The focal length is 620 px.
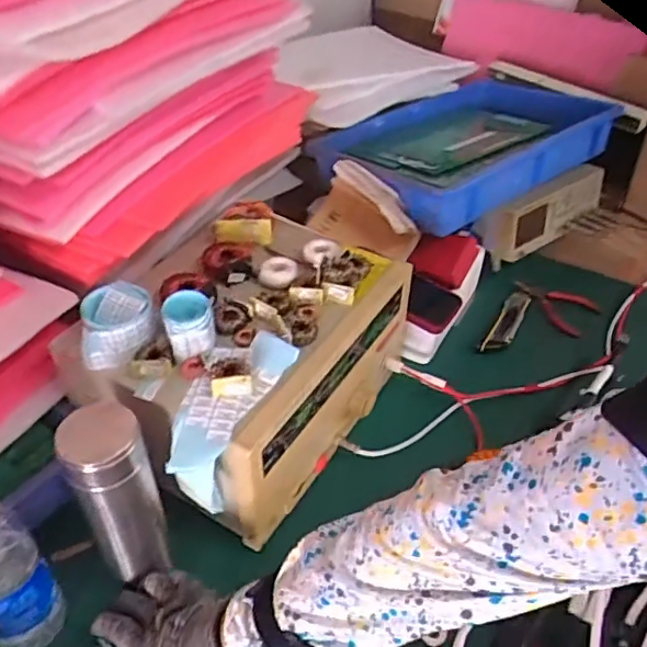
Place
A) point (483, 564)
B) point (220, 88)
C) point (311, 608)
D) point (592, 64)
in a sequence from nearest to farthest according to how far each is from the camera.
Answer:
point (483, 564)
point (311, 608)
point (220, 88)
point (592, 64)

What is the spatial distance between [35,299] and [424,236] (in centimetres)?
48.3

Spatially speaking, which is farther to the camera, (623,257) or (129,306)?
(623,257)

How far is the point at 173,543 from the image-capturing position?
1.935 ft

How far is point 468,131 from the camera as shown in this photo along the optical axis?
973 millimetres

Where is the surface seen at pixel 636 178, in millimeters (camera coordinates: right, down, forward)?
(496, -230, 985)

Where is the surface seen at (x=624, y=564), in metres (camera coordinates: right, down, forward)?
(0.142, 0.113, 0.293)

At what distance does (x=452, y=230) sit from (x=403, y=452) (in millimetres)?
315

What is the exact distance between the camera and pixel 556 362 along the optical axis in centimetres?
80.7

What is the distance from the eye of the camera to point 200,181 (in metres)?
0.816

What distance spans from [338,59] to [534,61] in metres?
0.363

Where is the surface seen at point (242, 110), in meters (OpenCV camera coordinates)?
(-0.103, -0.273, 0.794)

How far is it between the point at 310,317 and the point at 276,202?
33.9 centimetres

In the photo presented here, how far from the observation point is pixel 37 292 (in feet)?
2.141

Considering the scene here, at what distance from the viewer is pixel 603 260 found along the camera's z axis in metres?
0.951

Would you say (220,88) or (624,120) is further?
(624,120)

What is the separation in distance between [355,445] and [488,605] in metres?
0.334

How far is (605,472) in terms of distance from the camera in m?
0.296

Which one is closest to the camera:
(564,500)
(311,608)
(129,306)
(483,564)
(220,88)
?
(564,500)

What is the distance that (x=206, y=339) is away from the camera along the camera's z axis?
0.566m

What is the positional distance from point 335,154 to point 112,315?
47.1 cm

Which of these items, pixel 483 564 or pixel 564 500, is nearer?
pixel 564 500

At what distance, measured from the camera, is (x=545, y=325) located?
85.7 cm
